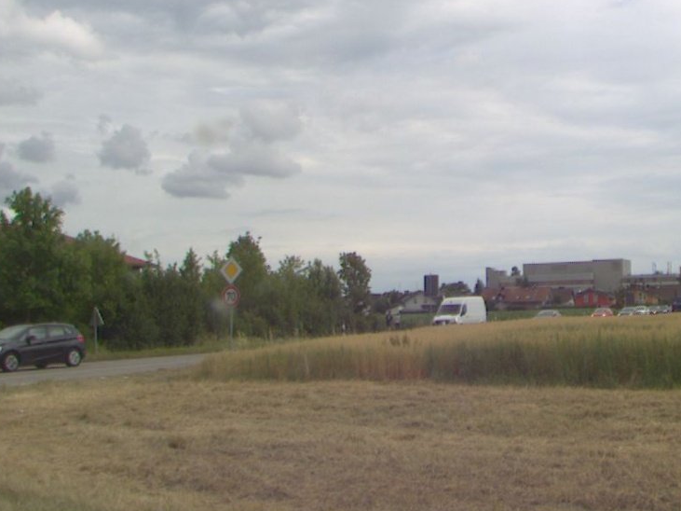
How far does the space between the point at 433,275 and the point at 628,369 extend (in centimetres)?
5181

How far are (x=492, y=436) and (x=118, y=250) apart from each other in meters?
45.4

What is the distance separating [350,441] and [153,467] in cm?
293

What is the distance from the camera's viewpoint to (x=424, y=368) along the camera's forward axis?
65.4 feet

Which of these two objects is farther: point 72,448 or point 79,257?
point 79,257

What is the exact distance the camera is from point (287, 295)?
65.0 metres

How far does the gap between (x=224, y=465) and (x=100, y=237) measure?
51078 millimetres

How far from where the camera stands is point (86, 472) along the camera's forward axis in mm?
9455

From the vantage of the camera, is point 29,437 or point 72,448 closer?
point 72,448

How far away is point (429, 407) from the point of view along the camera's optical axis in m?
14.8

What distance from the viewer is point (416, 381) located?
18747 millimetres

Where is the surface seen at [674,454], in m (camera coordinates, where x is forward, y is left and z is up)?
(9.88, -3.77, -2.14)

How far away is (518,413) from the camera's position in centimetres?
1397

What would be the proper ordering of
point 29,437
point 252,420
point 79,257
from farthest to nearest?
1. point 79,257
2. point 252,420
3. point 29,437

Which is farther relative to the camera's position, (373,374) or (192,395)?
(373,374)

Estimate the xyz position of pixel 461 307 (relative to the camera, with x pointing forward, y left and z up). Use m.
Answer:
(63.36, -8.56, -3.45)

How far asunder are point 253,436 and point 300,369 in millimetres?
9267

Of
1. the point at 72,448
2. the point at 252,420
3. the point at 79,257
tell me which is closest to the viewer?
the point at 72,448

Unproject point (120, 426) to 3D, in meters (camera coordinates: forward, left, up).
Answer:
(13.48, 3.14, -2.38)

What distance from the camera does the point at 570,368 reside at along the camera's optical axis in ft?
61.1

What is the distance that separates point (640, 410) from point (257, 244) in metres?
51.1

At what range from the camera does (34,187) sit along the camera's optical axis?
4811 centimetres

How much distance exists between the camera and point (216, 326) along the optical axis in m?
57.9
